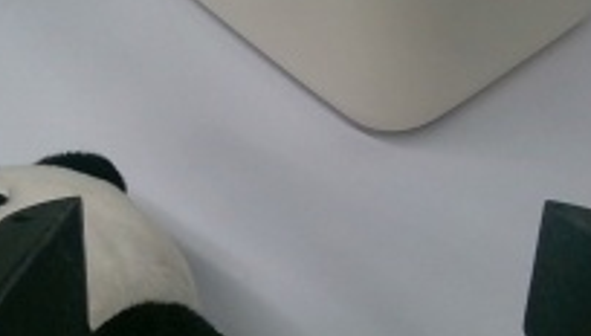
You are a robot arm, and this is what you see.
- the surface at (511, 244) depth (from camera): 26.8 centimetres
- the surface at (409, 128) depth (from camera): 30.2 centimetres
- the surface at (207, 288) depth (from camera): 26.6 centimetres
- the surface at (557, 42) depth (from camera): 34.5 centimetres
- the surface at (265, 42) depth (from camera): 34.3 centimetres
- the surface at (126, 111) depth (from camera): 34.1 centimetres
